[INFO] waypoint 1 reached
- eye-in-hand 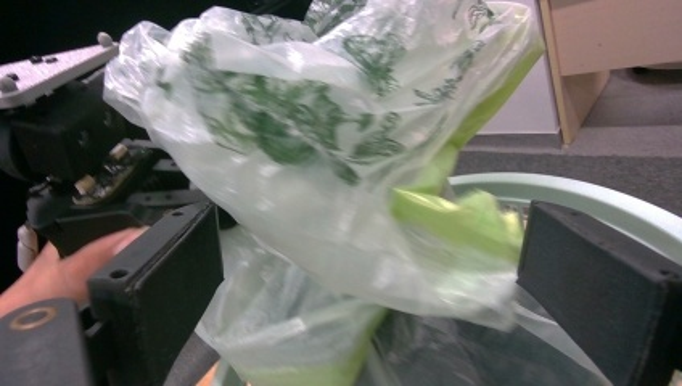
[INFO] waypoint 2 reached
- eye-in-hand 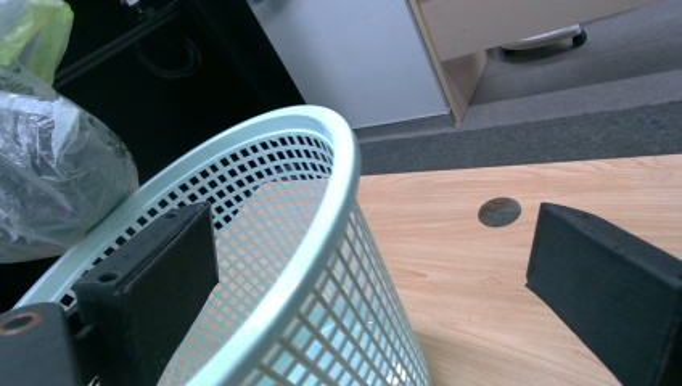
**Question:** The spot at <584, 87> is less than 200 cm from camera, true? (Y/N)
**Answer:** Y

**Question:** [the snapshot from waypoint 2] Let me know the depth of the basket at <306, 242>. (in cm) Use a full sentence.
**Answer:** The z-distance from the camera to the basket at <306, 242> is 13.2 cm.

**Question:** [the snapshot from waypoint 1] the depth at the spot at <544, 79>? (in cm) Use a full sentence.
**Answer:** The spot at <544, 79> sits 140.8 cm from the camera.

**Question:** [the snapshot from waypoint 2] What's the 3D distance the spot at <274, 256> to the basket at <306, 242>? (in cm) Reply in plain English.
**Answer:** Straight-line distance, the spot at <274, 256> to the basket at <306, 242>: 21.1 cm.

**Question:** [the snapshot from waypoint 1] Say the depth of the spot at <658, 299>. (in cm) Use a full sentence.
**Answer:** The camera depth at the spot at <658, 299> is 6.1 cm.

